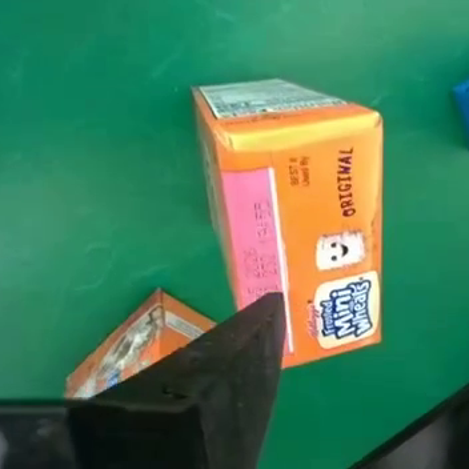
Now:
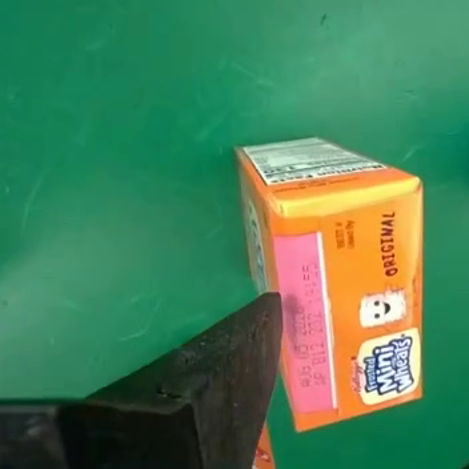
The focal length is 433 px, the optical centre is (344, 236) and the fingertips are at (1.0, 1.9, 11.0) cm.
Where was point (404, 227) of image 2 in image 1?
[363, 165]
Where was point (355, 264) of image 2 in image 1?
[310, 203]
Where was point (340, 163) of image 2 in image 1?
[298, 99]
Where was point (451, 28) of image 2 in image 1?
out of view
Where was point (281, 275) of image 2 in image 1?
[232, 213]
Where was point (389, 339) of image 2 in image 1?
[347, 282]
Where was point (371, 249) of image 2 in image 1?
[327, 188]
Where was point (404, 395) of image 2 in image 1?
[362, 339]
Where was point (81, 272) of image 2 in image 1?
[28, 219]
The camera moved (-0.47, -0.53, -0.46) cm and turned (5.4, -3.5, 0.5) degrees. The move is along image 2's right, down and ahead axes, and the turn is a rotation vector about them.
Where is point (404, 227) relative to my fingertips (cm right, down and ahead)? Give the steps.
Match in image 1: (363, 165)
Lens distortion: small
With the camera's turn undone = (363, 165) rotated by (-5.4, 3.5, -0.5) degrees = (389, 206)
Shift in y = 206 - 227 = -21 px
Pixels from centre = 206 - 236 = -30 px
Depth = (focal length * move down - pixels from centre * move ahead) / shift = (433 * (-0.53) - (-30) * (-0.46)) / (-21) = (-229.49 - 13.8) / (-21) = -243.29 / (-21) = 11.6 cm
Right of the camera = (x - centre x) * depth / focal length = (404 - 344) * 11.6 / 433 = 1.6 cm
Down from the camera = (y - centre y) * depth / focal length = (227 - 236) * 11.6 / 433 = -0.2 cm
Offset = (right, down, depth) - fingertips = (1.6, -0.2, 11.6) - (1.0, 1.9, 11.0) = (0.6, -2.1, 0.6) cm
Is that point where the fingertips would close? maybe
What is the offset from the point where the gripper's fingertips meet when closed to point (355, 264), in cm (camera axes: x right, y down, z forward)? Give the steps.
Match in image 1: (310, 203)
Lens distortion: small
With the camera's turn undone = (310, 203) rotated by (-5.4, 3.5, -0.5) degrees = (336, 244)
Shift in y = 244 - 264 = -20 px
Pixels from centre = 244 - 236 = 8 px
Depth = (focal length * move down - pixels from centre * move ahead) / shift = (433 * (-0.53) - 8 * (-0.46)) / (-20) = (-229.49 - (-3.68)) / (-20) = -225.81 / (-20) = 11.3 cm
Right of the camera = (x - centre x) * depth / focal length = (355 - 344) * 11.3 / 433 = 0.3 cm
Down from the camera = (y - centre y) * depth / focal length = (264 - 236) * 11.3 / 433 = 0.7 cm
Offset = (right, down, depth) - fingertips = (0.3, 0.7, 11.3) - (1.0, 1.9, 11.0) = (-0.7, -1.2, 0.3) cm
Is that point where the fingertips would close? maybe
